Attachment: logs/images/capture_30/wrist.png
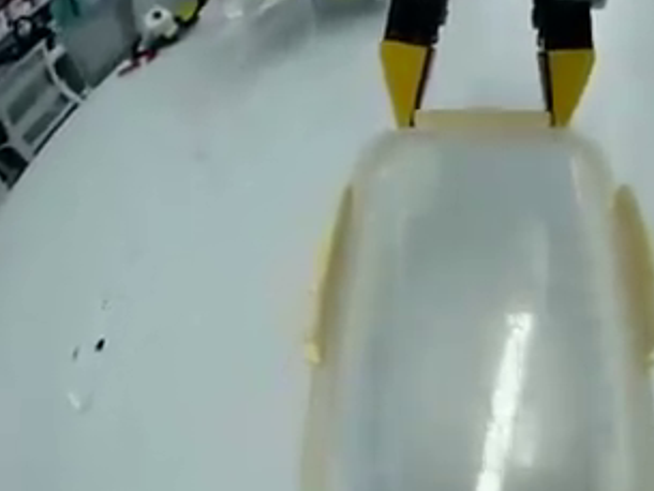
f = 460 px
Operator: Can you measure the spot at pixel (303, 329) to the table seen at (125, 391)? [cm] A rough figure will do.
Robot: approx. 15 centimetres
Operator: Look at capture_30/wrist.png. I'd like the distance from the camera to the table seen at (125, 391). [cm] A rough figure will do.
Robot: approx. 29 centimetres
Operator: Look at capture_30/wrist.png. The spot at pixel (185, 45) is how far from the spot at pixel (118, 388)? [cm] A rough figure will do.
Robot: approx. 69 centimetres
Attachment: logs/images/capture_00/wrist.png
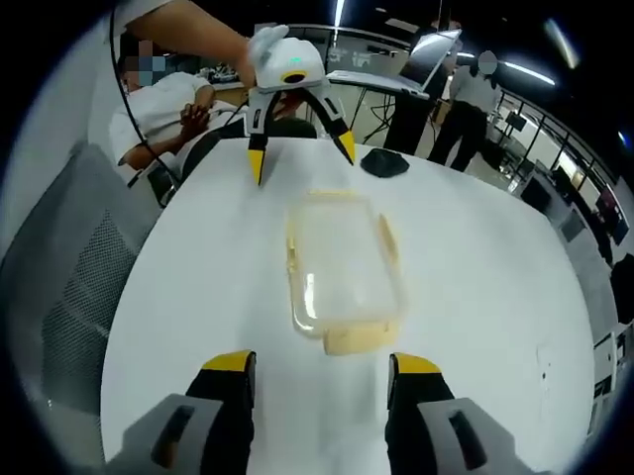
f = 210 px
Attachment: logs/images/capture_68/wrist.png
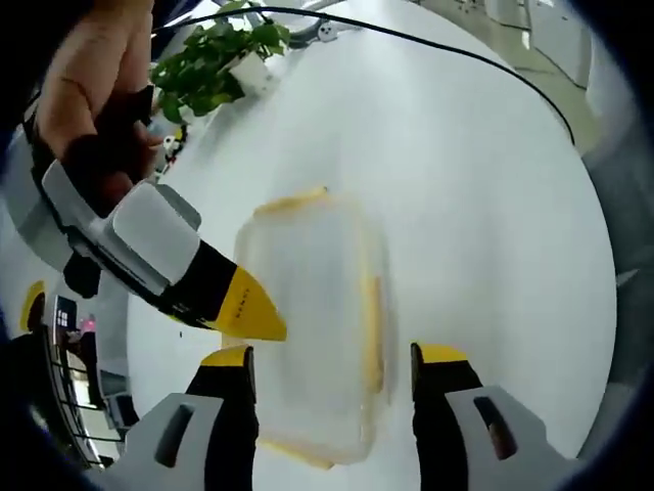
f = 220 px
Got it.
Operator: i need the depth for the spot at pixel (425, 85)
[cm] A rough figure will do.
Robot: approx. 21 centimetres
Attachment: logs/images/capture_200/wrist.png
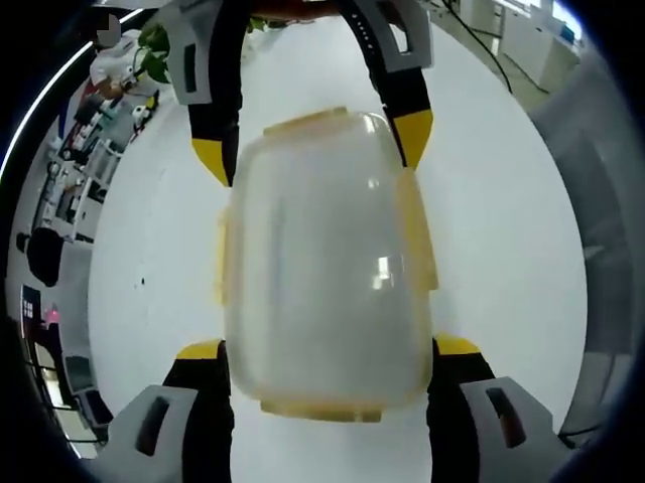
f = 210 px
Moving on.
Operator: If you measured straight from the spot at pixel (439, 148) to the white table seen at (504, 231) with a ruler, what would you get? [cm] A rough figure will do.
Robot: approx. 10 centimetres
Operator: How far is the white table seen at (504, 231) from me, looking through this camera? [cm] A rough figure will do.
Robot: approx. 14 centimetres
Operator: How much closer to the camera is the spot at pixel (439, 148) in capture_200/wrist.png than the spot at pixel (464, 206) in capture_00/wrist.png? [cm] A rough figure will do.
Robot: 15 centimetres
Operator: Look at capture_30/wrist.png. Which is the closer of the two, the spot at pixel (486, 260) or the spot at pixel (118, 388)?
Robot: the spot at pixel (486, 260)
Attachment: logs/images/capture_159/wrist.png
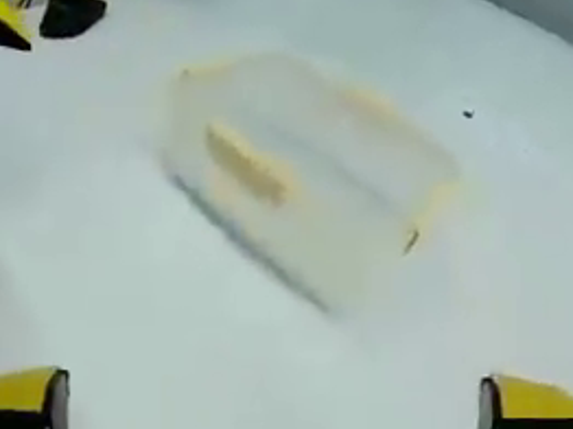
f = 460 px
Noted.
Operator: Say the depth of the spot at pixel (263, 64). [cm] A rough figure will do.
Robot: approx. 33 centimetres
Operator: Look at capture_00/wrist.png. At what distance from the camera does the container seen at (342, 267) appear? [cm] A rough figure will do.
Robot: approx. 21 centimetres
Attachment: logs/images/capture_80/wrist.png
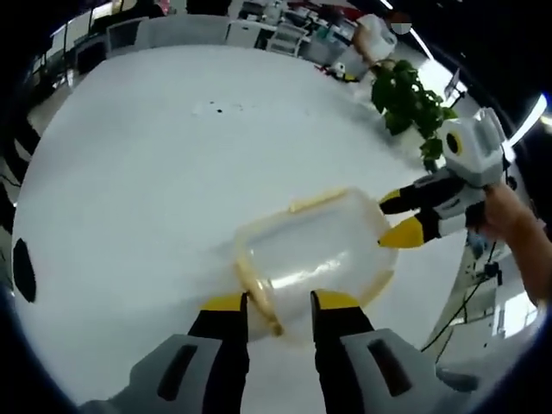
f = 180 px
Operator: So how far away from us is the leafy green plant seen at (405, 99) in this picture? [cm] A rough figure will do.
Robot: approx. 38 centimetres
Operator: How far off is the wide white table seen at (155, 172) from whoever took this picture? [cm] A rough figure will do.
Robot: approx. 20 centimetres
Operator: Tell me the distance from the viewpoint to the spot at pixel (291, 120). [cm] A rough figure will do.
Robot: approx. 35 centimetres
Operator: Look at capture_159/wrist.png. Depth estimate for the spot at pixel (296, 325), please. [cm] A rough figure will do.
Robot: approx. 25 centimetres
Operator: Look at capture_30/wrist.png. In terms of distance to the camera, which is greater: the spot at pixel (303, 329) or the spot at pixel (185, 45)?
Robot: the spot at pixel (185, 45)
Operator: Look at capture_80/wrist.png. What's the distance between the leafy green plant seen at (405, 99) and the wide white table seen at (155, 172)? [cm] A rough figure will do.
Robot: approx. 63 centimetres
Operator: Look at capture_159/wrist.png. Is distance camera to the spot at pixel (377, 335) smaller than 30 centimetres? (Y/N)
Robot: Y
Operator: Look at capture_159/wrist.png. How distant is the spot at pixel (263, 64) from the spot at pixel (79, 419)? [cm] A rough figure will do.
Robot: approx. 26 centimetres
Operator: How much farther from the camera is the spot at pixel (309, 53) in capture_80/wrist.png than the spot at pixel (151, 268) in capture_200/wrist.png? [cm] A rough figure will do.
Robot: 160 centimetres
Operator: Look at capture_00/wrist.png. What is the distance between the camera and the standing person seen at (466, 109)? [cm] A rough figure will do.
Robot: approx. 88 centimetres
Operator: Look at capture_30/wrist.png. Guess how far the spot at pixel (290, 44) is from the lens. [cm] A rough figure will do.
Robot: approx. 58 centimetres
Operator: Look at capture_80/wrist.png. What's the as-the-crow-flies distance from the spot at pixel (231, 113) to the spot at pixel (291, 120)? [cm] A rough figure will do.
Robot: approx. 12 centimetres
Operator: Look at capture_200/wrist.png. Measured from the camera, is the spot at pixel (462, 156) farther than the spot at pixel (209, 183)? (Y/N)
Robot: N
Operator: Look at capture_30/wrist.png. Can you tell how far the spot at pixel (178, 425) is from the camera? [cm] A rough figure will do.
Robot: approx. 26 centimetres
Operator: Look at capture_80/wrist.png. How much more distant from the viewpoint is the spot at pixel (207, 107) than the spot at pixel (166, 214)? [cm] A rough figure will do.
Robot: approx. 11 centimetres
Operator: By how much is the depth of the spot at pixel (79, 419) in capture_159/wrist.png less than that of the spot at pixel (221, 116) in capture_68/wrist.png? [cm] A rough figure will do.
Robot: 32 centimetres
